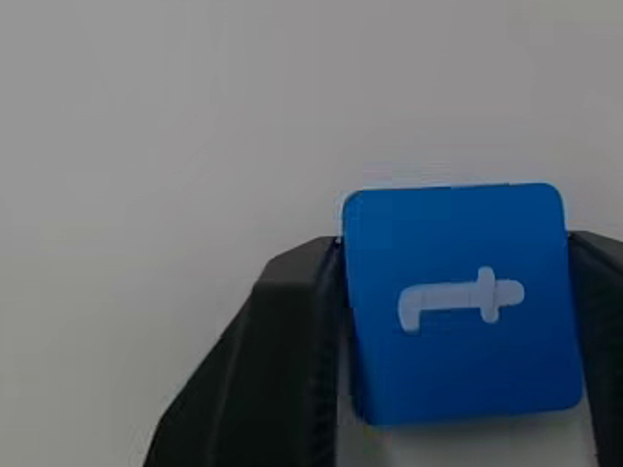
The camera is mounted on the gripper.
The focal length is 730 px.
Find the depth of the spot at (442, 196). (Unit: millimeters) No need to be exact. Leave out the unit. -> 92
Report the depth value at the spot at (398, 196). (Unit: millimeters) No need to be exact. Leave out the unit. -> 92
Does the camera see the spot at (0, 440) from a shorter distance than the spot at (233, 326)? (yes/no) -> no
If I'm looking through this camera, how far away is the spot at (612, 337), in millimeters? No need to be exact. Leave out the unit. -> 77
